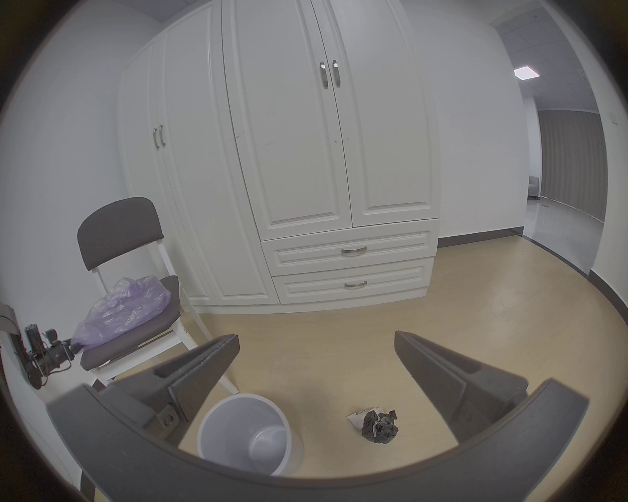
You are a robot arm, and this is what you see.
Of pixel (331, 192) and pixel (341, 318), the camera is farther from pixel (341, 318).
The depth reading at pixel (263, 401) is 31 centimetres.
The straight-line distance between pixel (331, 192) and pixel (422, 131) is 44 centimetres.
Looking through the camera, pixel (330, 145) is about 55 centimetres away.
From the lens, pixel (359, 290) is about 81 centimetres away.
